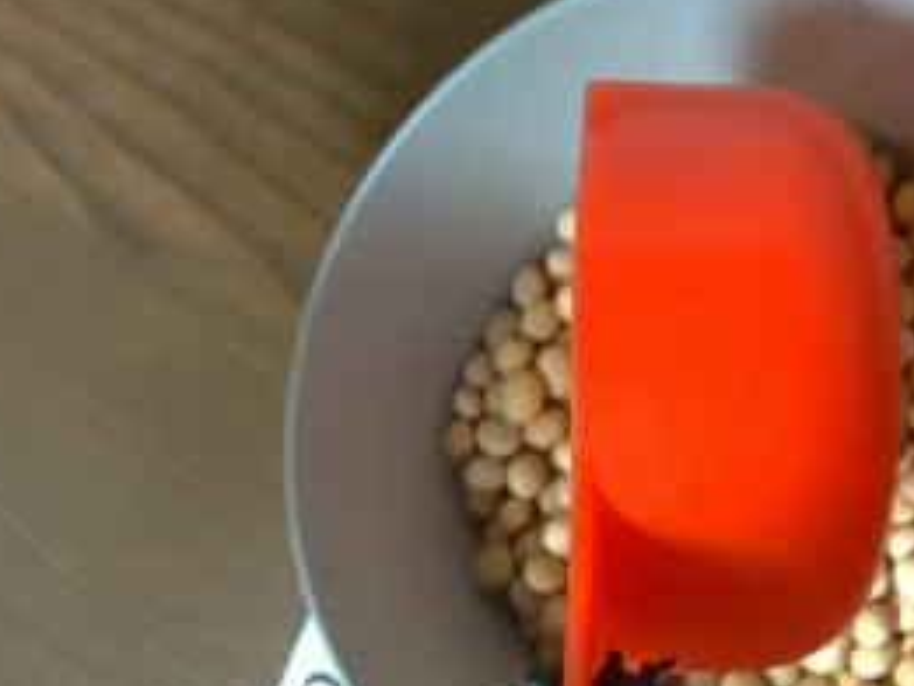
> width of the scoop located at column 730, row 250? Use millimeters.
29
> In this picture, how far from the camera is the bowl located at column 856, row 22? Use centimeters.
14.4
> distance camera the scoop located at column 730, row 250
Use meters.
0.096
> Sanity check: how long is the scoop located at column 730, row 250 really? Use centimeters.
5.4
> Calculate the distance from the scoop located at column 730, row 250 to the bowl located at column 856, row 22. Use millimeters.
63
